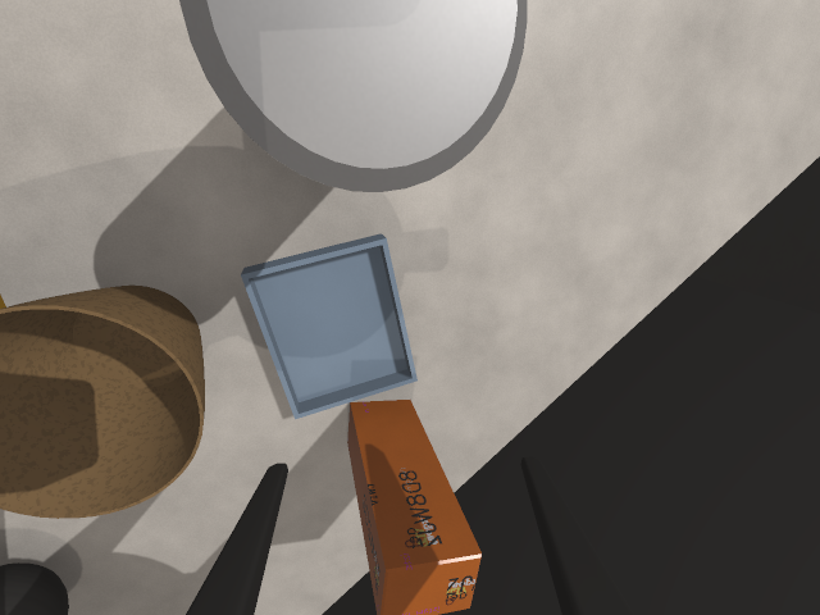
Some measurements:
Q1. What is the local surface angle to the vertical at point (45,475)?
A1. Around 10 deg.

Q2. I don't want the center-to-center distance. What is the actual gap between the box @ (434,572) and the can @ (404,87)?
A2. Around 0.127 m.

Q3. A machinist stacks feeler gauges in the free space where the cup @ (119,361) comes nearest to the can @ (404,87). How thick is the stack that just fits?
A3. Around 0.071 m.

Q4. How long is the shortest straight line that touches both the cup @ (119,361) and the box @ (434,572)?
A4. Around 0.070 m.

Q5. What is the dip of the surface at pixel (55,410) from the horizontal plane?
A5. Around 77 deg.

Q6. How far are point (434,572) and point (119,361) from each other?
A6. Around 0.169 m.

